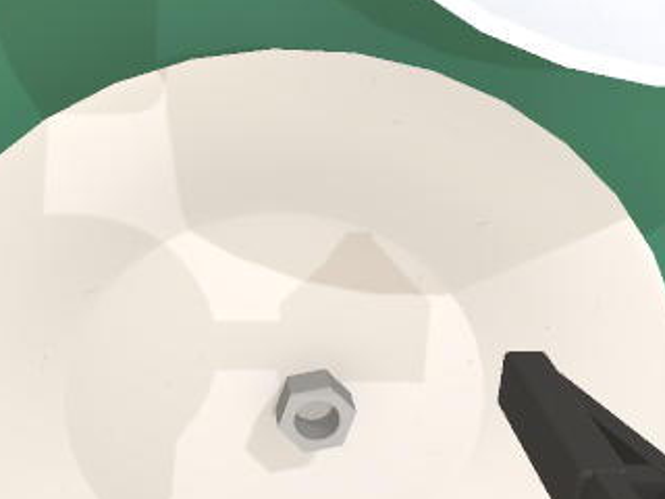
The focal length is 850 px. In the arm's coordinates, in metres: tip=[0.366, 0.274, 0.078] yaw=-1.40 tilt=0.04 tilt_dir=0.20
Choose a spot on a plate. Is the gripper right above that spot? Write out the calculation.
Plate: pixel (237, 277)
Where the gripper would land: (205, 206)
Error right in the image: about 0.008 m
Error up in the image: about -0.018 m
Image right, in the arm's axes = (cos(yaw), sin(yaw)) = (cos(-1.40), sin(-1.40)) = (0.170, -0.985)
Image up, in the arm's axes = (-sin(yaw), cos(yaw)) = (0.985, 0.170)
Move = error right * image right + error up * image up = 0.008 * (0.170, -0.985) + (-0.018) * (0.985, 0.170) = (-0.016, -0.011) m
New position = tip + move = (0.366, 0.274) + (-0.016, -0.011) = (0.350, 0.263) m
Distance to move = sqrt((-0.016)^2 + (-0.011)^2) = 0.019 m
Lined up (within 0.02 m)? 0.019 < 0.02, so yes
